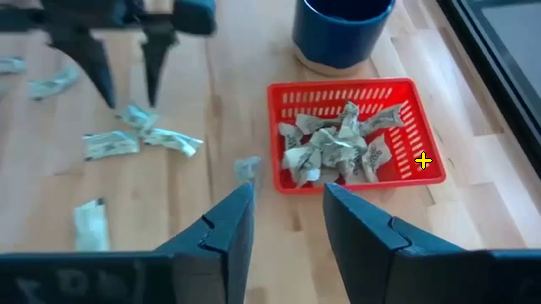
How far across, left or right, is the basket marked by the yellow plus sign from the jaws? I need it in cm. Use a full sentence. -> Centering the tool tip on the basket marked by the yellow plus sign calls for a sideways translation of 13.8 cm right.
